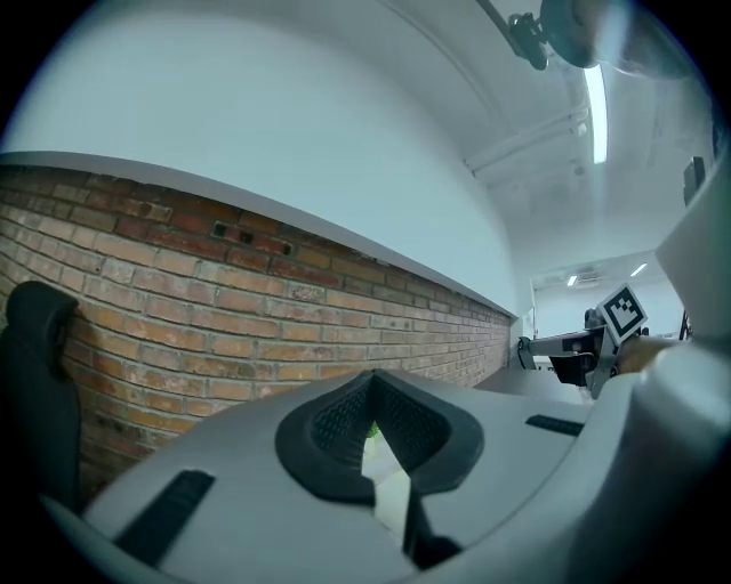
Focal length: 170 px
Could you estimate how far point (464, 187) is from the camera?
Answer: From the viewpoint of this photo, point (464, 187) is 45.5 in away.
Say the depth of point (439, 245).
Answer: The z-distance from the camera to point (439, 245) is 28.6 in.
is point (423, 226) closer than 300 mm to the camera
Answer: No
